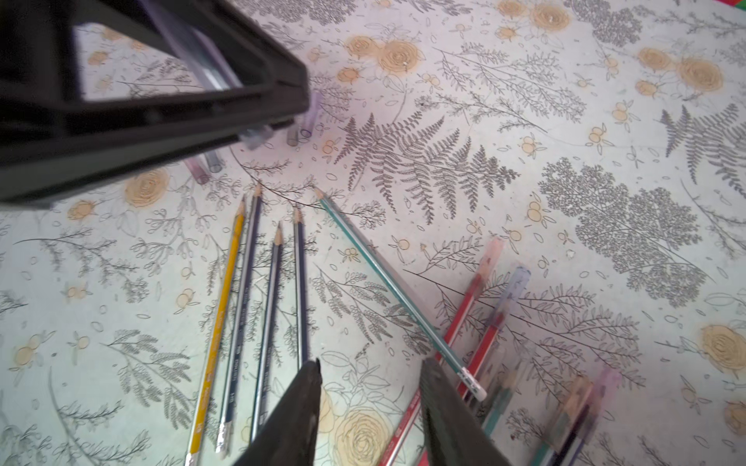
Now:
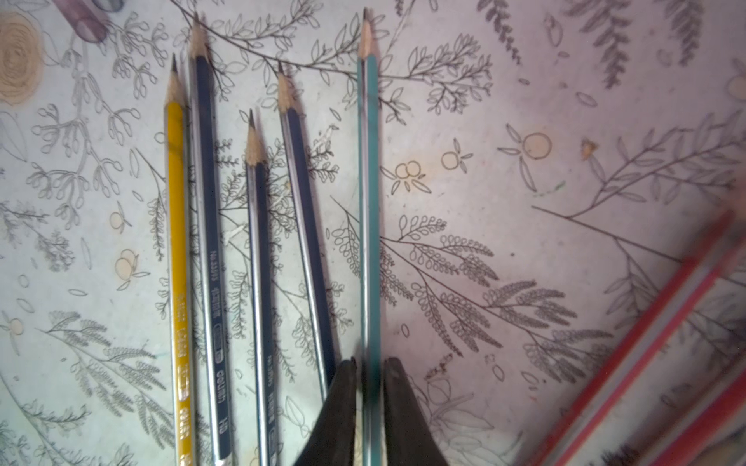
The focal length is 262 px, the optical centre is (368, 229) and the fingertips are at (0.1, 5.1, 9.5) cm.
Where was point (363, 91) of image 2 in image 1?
[333, 217]
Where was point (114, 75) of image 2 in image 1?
[206, 199]
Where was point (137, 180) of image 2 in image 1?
[206, 250]
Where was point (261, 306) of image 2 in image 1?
[269, 320]
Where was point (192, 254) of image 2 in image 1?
[231, 291]
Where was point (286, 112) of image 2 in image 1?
[297, 223]
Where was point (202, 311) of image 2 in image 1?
[232, 323]
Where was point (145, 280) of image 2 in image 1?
[195, 307]
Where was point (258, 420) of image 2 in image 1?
[255, 395]
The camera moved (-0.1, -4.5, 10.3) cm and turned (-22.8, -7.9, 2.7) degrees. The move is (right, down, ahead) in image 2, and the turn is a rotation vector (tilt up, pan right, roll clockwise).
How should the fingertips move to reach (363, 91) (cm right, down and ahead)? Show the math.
In image 1: (333, 217)
Lens distortion: small, but non-square pixels can throw off triangulation
Depth by eye ≈ 9.3 cm
Right of the camera ≈ -0.2 cm
Down from the camera ≈ -4.5 cm
From the fingertips = (right, down, depth) - fingertips = (-0.2, -4.5, 9.3) - (0.1, 5.1, 9.5) = (-0.3, -9.6, -0.2) cm
Between the fingers? no
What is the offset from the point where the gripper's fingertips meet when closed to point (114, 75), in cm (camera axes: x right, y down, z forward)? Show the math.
In image 1: (206, 199)
Lens distortion: small
Corrected for the turn = (206, 199) rotated by (22.8, 7.9, -2.7) degrees = (232, 97)
Shift in x = 232 - 114 = 118 px
Pixels from centre = 232 - 368 = -136 px
Depth = (focal length × move right - pixels from centre × move ahead) / shift = (262 × (-0.1) - (-136) × 10.3) / 118 = (-26.2 - (-1400.8)) / 118 = 1374.6 / 118 = 11.6 cm
Right of the camera ≈ -11.3 cm
Down from the camera ≈ -6.3 cm
From the fingertips = (right, down, depth) - fingertips = (-11.3, -6.3, 11.6) - (0.1, 5.1, 9.5) = (-11.4, -11.4, 2.1) cm
Between the fingers? no
